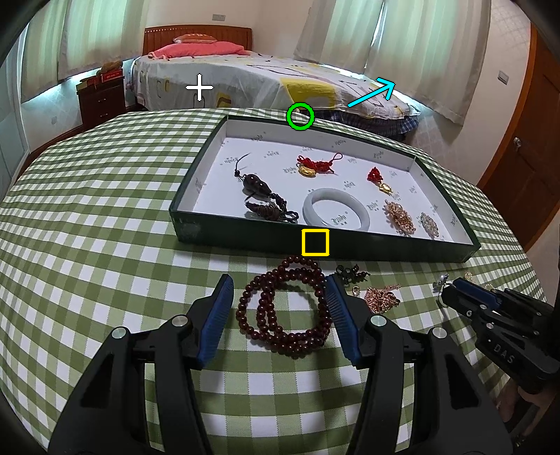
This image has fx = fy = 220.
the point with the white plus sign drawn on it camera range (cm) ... 64.3
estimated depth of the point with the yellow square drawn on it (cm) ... 15.7
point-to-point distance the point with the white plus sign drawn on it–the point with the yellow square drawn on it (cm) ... 78.7
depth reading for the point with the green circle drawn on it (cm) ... 46.2
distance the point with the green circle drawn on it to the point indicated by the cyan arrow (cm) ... 140.9
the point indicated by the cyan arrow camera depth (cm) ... 123.8
